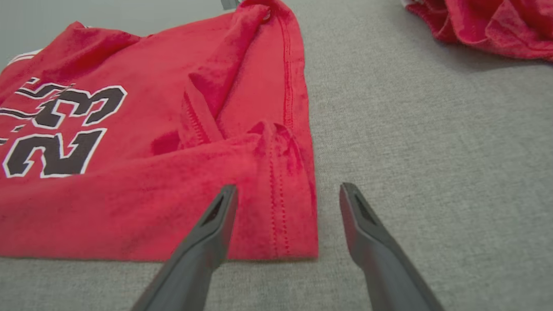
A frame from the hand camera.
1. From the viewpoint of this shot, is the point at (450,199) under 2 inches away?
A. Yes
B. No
B
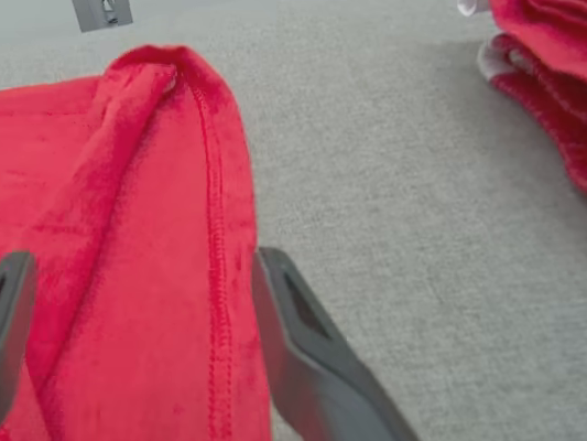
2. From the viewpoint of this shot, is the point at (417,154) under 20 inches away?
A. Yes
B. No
A
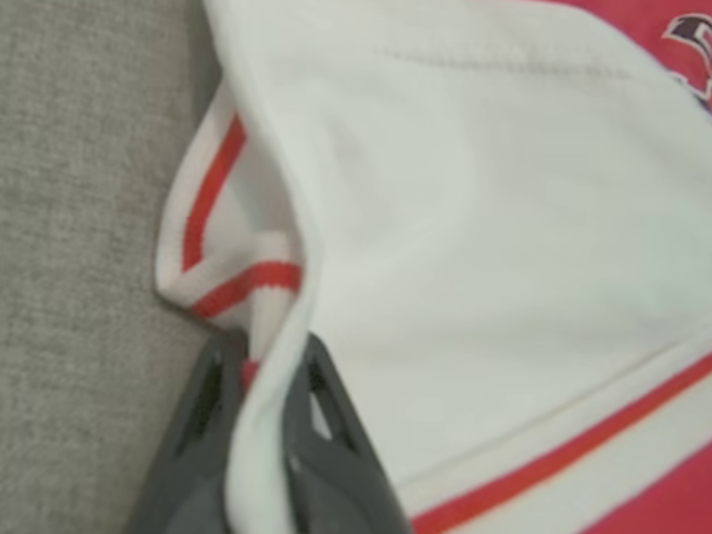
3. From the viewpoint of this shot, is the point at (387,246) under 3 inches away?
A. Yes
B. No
B
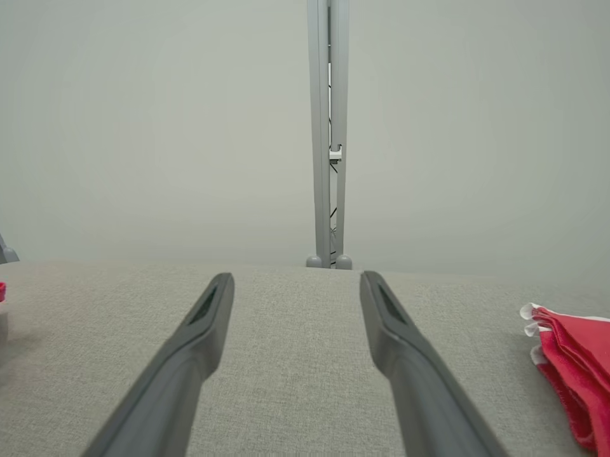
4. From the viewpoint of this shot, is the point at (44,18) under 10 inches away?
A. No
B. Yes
A
